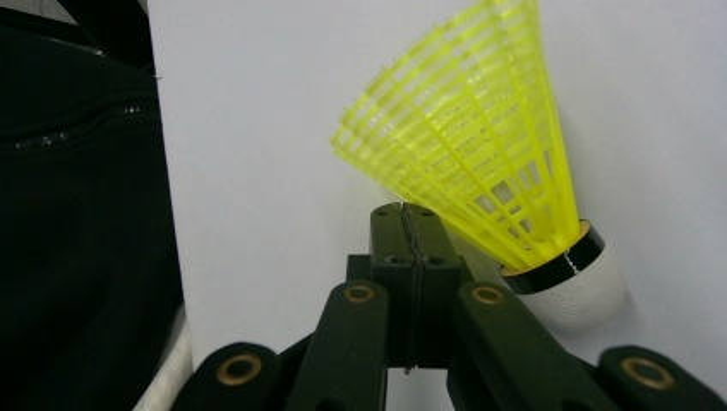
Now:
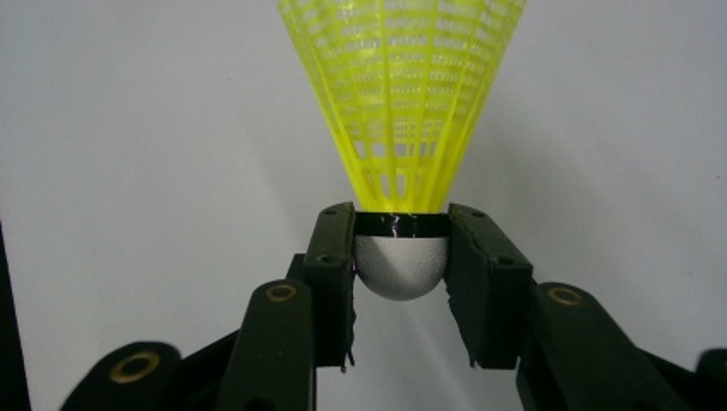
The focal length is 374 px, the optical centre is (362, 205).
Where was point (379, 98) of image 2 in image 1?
moved
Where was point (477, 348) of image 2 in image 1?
on the gripper
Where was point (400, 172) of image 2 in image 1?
moved
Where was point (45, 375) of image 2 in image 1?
[201, 298]
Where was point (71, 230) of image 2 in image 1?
[234, 136]
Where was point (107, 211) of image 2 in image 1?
[277, 119]
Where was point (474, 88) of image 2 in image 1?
moved
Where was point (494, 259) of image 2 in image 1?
on the gripper
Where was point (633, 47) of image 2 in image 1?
out of view
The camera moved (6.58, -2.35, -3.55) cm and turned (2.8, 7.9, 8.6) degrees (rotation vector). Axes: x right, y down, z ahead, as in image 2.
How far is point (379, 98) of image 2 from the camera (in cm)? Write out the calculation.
Match in image 1: it moved, so can't triangulate
Estimated depth ~ 7.5 cm
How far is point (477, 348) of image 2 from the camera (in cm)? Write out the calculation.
Match in image 1: it moves with the camera, so can't triangulate
Estimated depth ~ 7.5 cm
